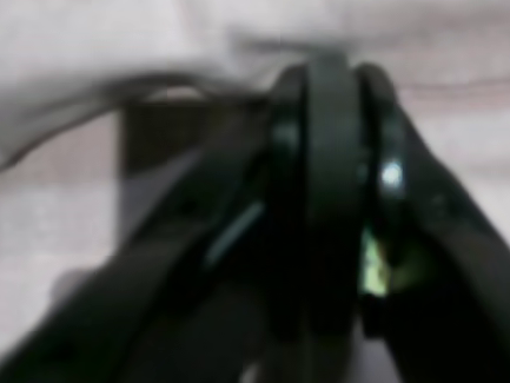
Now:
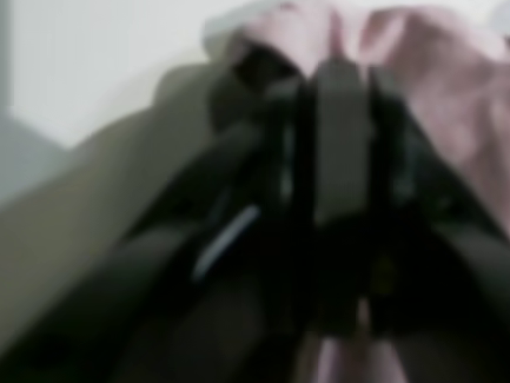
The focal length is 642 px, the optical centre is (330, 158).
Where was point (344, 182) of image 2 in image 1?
moved
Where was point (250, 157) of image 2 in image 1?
on the gripper
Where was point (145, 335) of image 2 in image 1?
on the gripper
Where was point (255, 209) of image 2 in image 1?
on the gripper
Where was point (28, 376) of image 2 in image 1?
on the gripper
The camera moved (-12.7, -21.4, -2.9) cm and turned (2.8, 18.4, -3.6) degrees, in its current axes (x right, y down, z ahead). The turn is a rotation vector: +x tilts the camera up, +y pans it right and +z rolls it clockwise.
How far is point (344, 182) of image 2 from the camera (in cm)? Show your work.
In image 1: it moved, so can't triangulate
Depth ≈ 9.6 cm
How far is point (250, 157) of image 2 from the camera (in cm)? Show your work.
In image 1: it moves with the camera, so can't triangulate
Depth ≈ 9.5 cm
